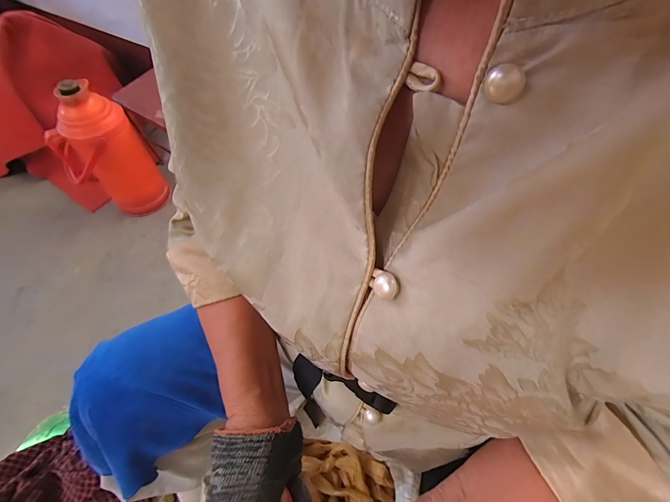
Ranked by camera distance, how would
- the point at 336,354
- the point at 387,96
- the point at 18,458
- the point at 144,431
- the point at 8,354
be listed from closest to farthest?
the point at 387,96 → the point at 336,354 → the point at 144,431 → the point at 18,458 → the point at 8,354

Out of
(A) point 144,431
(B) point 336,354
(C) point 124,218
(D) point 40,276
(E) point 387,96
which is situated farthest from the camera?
(C) point 124,218

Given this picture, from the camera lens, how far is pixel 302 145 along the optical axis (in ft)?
0.532

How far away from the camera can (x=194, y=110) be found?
178mm

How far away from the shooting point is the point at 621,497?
0.203 metres

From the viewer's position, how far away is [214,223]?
0.587ft

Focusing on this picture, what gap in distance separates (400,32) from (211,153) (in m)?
0.112

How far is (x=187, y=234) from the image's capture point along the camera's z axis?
314 millimetres

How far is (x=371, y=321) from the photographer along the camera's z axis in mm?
148

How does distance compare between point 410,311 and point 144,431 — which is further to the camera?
point 144,431

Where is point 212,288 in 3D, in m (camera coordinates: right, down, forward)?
(-0.110, 0.034, 0.297)

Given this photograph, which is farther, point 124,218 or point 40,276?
point 124,218

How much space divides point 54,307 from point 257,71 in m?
0.974

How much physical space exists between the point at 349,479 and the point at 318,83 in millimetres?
503

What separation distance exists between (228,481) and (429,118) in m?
0.249

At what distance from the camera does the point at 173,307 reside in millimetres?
925

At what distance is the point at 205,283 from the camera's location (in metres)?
0.298

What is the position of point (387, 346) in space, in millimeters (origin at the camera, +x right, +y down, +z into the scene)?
(23, 42, 146)

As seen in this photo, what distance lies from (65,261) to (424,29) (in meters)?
1.114

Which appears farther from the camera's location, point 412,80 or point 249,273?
point 249,273

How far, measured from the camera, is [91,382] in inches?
13.47

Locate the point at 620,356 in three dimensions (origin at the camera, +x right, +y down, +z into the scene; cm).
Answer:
(11.6, 4.3, 13.5)

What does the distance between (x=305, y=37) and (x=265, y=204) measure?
7.9 cm
